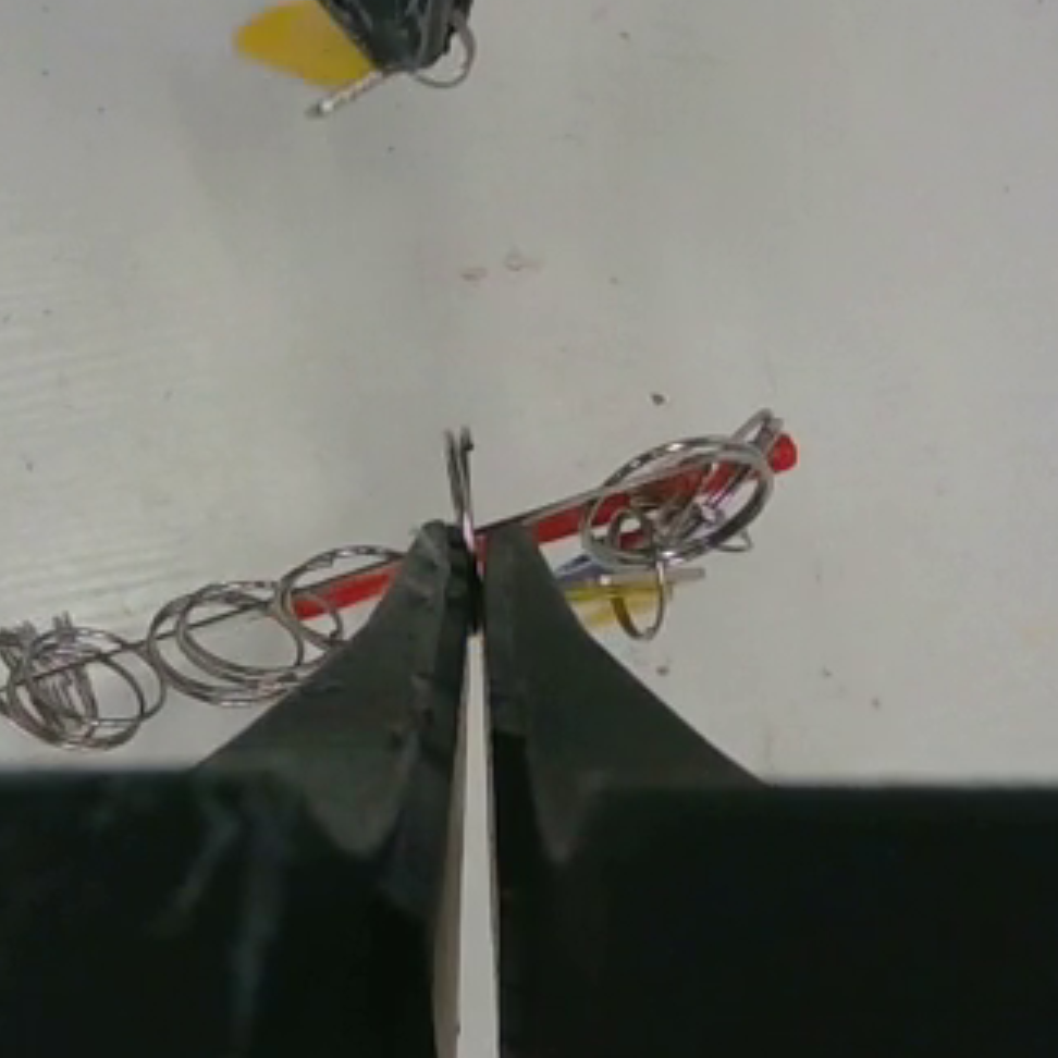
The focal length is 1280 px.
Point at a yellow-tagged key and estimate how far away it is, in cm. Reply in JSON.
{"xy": [295, 40], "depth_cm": 34.4}
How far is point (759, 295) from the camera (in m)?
0.365
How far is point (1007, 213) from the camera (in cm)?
39.8
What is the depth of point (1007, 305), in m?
0.389
